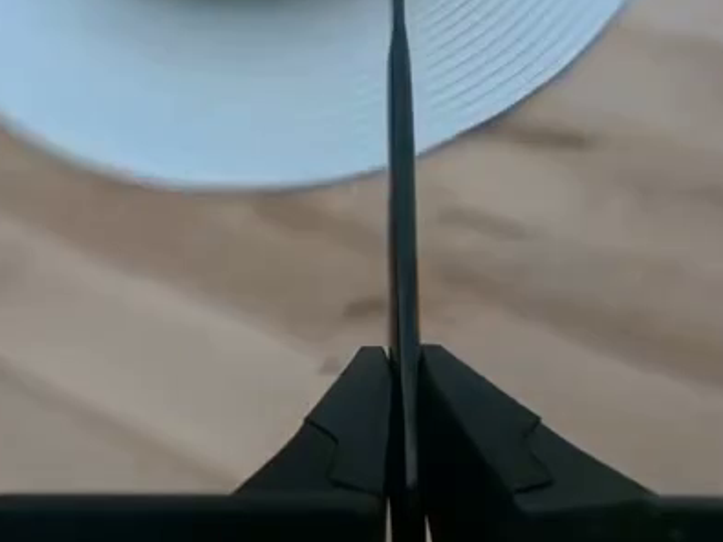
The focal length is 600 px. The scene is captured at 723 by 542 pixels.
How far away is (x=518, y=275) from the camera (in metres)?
0.22

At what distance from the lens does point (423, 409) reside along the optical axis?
0.09 meters

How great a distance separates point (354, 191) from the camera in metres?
0.23

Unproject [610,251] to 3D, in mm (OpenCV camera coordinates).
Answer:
(89, -7, 216)

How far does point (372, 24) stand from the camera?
0.814ft

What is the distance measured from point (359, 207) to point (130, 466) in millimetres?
124

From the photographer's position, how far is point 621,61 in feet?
0.78

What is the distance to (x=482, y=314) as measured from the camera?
21.3 centimetres

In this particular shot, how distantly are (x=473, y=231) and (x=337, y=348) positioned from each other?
6.6 cm

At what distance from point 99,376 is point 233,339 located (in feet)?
0.17

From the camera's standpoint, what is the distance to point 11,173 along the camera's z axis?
0.794 ft

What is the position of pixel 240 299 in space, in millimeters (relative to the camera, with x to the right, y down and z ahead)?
(-45, 11, 220)

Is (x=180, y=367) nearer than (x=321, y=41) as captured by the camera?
Yes

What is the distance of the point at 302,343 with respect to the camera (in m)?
0.21

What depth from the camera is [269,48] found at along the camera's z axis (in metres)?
0.25

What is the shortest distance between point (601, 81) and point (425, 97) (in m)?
0.07

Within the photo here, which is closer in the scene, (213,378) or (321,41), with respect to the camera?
(213,378)

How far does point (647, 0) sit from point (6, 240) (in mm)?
278

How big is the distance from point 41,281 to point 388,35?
0.17 metres

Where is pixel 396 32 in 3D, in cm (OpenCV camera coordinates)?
(1.4, -9.7, 24.2)
